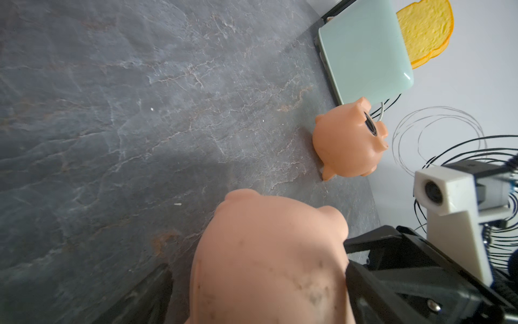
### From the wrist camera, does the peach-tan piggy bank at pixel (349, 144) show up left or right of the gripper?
That's right.

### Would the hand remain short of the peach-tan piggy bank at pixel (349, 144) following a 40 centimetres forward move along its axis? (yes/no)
No

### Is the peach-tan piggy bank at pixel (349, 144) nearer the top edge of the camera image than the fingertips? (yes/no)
Yes.

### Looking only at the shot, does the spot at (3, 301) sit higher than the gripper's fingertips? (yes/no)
No.

